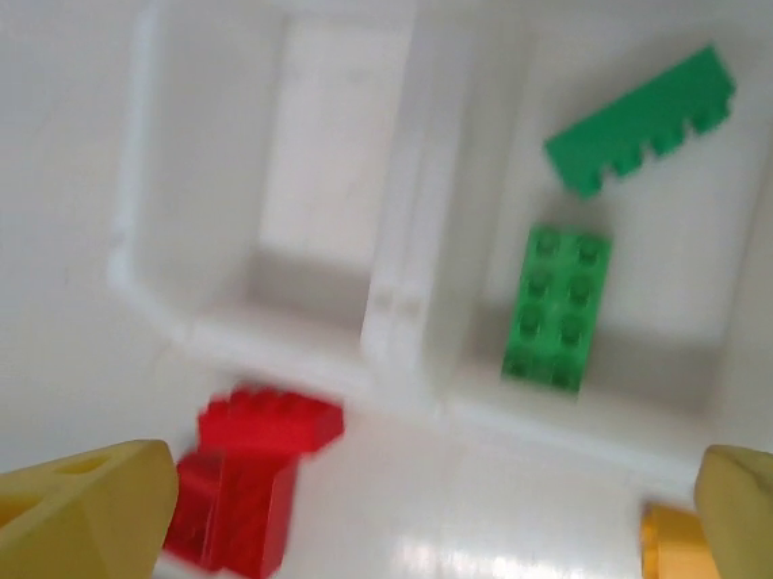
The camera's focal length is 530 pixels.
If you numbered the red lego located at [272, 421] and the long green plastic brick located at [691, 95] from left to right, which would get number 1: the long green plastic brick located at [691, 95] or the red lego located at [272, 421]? the red lego
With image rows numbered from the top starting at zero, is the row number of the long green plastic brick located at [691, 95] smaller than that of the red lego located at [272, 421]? yes
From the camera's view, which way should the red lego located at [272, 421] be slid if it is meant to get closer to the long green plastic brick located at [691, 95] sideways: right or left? right
